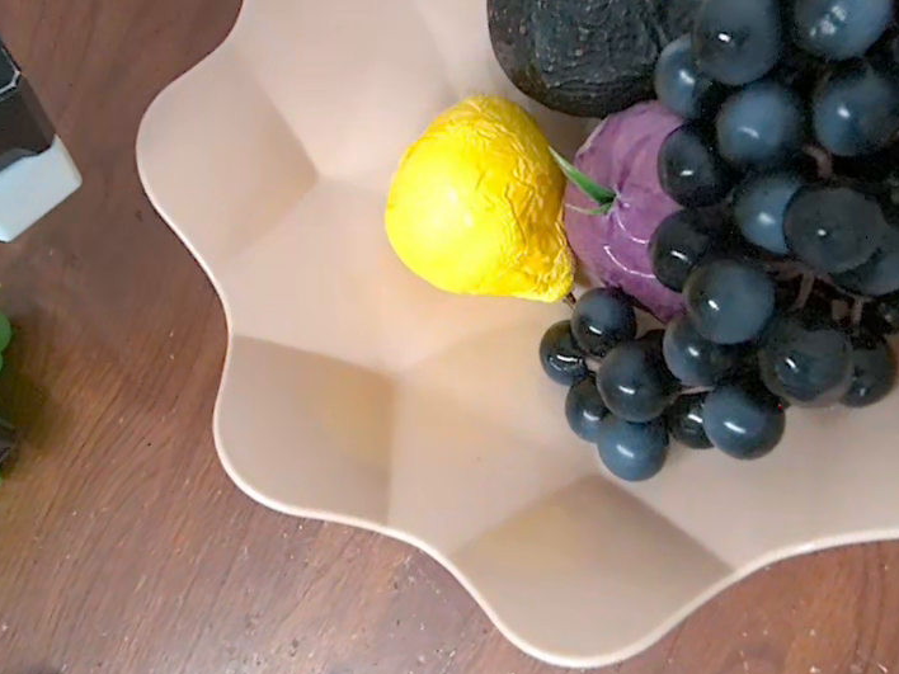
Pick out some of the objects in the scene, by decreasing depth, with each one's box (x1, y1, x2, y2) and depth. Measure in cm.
1. yellow lemon: [386, 96, 574, 301], 23.7 cm
2. purple mangosteen: [565, 100, 686, 321], 21.9 cm

